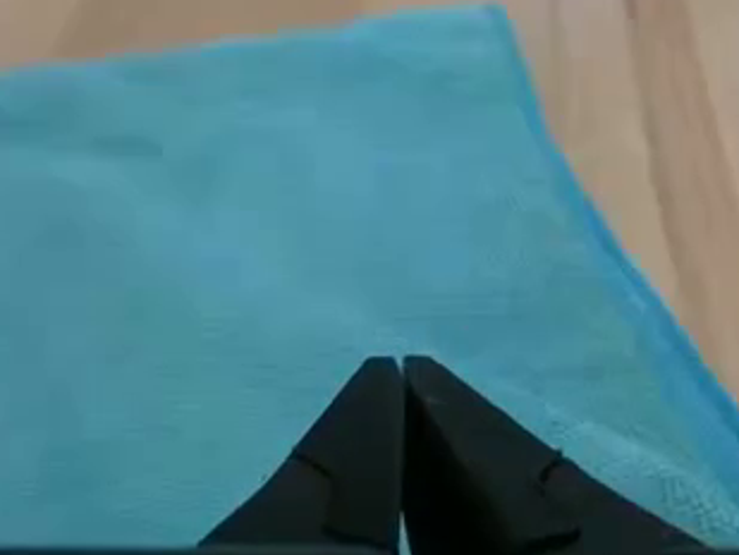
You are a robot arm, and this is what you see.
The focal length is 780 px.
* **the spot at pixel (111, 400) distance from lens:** 18 cm
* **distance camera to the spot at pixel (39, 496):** 17 cm
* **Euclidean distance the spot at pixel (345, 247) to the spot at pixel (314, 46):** 8 cm
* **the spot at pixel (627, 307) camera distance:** 22 cm
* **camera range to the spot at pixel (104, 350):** 19 cm
